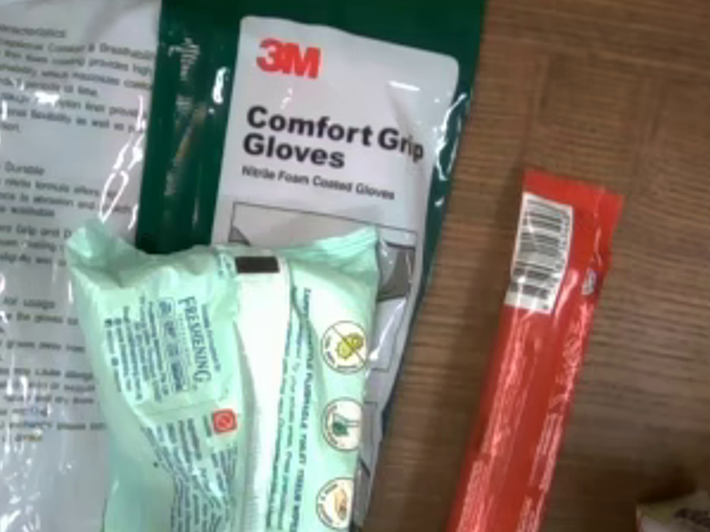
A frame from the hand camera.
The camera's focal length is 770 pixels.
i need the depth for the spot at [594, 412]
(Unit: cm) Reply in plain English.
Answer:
Depth: 24.7 cm.
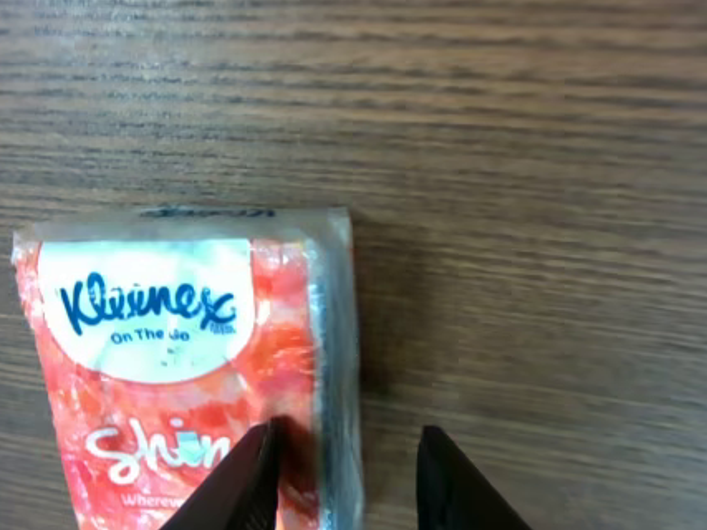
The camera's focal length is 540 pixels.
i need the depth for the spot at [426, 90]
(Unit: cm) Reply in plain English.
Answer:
Depth: 9.2 cm.
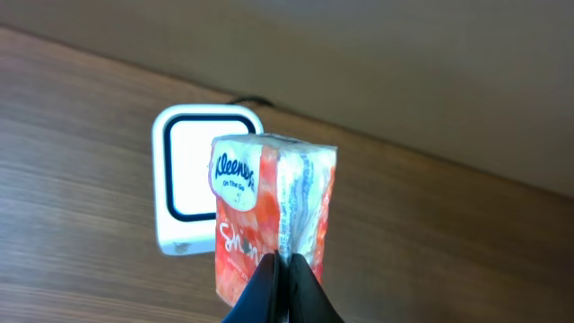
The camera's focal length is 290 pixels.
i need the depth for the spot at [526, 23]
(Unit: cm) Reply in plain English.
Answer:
Depth: 20.4 cm.
